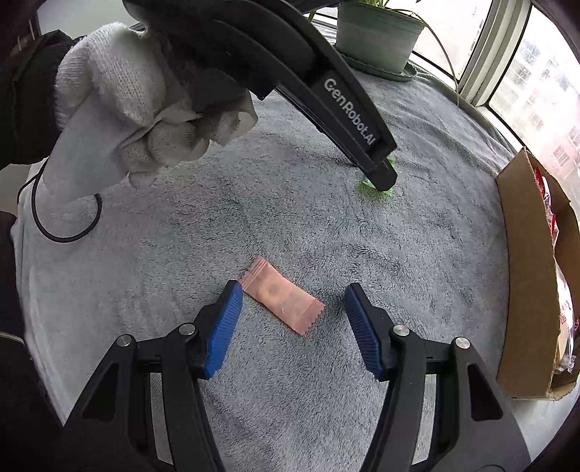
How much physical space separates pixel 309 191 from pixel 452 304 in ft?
0.44

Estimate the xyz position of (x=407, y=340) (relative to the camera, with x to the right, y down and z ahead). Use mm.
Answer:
(44, 41, 68)

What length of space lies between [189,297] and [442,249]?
179mm

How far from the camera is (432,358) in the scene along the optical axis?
2.42 inches

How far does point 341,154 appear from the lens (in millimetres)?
175

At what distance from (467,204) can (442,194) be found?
0.03m

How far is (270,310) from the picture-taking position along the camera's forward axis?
11.9cm

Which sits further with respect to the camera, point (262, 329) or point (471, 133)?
point (471, 133)

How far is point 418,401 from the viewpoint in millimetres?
41

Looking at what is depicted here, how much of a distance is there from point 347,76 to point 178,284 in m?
0.14

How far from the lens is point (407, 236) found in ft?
0.47

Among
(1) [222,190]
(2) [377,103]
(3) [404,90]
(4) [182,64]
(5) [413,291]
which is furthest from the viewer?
(3) [404,90]

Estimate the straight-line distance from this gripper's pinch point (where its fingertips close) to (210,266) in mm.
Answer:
52

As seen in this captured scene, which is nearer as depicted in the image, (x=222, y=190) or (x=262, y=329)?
(x=262, y=329)

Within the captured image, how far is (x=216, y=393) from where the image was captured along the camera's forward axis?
95 millimetres

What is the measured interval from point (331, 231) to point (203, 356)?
10.6cm

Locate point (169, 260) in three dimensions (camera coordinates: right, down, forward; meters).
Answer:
(-0.079, 0.020, 0.129)

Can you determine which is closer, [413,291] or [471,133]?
[413,291]

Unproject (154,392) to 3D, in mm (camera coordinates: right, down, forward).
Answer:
(-84, 99, 89)

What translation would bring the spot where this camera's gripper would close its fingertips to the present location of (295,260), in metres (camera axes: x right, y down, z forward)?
(0.002, -0.018, 0.005)

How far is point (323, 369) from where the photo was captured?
0.11 m

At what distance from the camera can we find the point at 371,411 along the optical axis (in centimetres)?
9.3

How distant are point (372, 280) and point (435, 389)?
9.3 centimetres

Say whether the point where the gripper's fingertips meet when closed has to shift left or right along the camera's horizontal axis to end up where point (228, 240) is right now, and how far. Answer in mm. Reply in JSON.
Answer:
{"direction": "left", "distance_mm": 41}

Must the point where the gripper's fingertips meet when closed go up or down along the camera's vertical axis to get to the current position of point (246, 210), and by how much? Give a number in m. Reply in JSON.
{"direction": "up", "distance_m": 0.049}

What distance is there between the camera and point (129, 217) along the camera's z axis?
14.1cm

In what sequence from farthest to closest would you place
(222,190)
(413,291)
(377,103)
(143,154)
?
1. (377,103)
2. (222,190)
3. (413,291)
4. (143,154)
